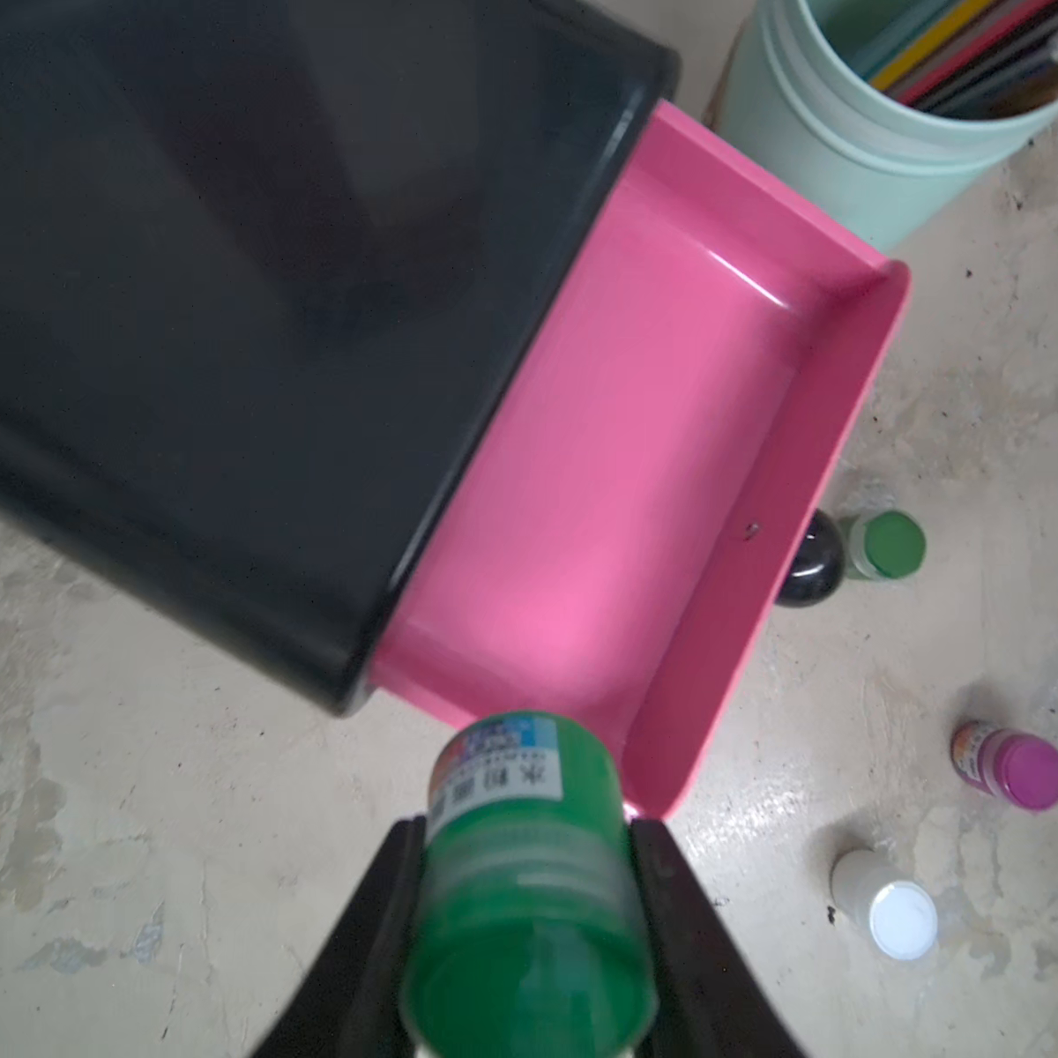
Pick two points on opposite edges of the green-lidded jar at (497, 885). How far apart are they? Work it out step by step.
Real span ≈ 2.7 cm
Endpoints: (420, 885), (635, 885)
Apparent span = 635 - 420 = 215 px
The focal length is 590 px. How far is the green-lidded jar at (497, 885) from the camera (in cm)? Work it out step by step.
Distance from the camera = focal length · real span / apparent span = 590 · 2.7 / 215 = 7.4 cm
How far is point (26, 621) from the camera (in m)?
0.30
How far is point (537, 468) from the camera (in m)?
0.19
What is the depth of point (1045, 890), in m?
0.31
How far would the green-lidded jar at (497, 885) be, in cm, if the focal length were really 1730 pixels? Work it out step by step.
Distance from the camera = focal length · real span / apparent span = 1730 · 2.7 / 215 = 21.7 cm
